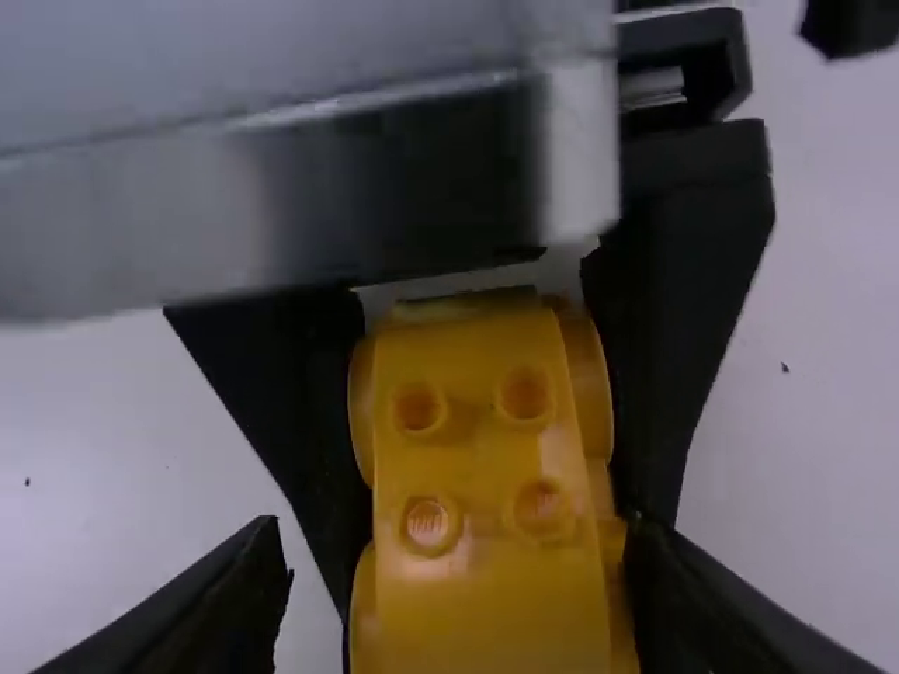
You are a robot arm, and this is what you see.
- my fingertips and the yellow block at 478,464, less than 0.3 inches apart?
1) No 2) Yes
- 1
